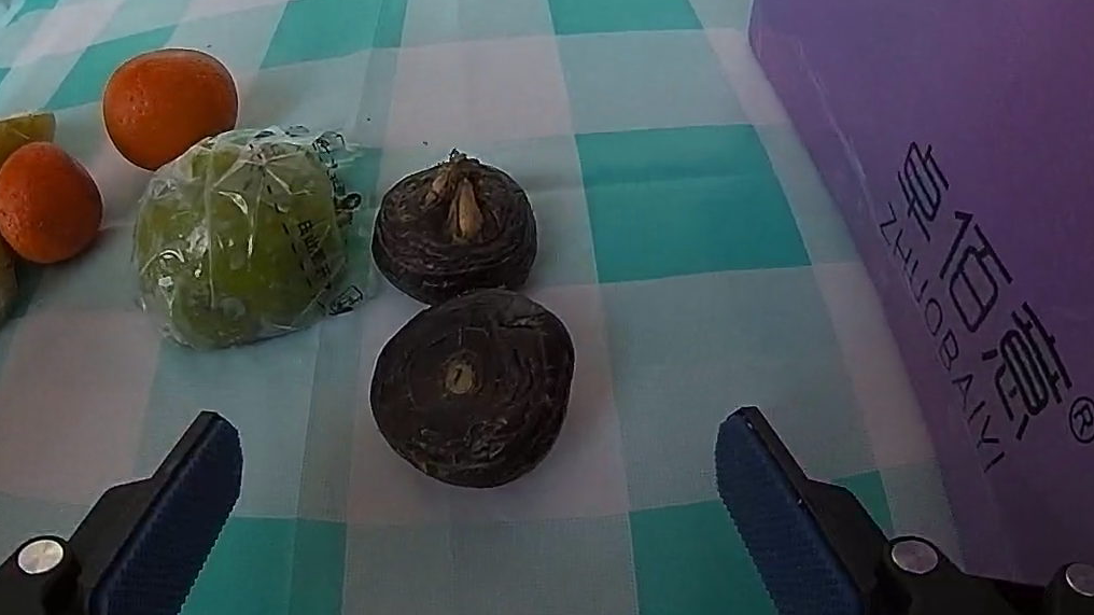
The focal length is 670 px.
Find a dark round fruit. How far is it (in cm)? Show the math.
Position in the image: (473, 382)
Endpoints: (449, 483), (492, 290)
Apparent size = √((492 − 449)² + (483 − 290)²) = 198 px
Real size ≈ 3.8 cm
Depth = focal length × real size ÷ apparent size = 670 × 3.8 ÷ 198 = 12.9 cm
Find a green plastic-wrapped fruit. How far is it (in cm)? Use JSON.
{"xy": [239, 226], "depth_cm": 14.1}
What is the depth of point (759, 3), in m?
0.203
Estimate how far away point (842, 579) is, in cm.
6.4
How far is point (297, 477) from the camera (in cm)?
13.3
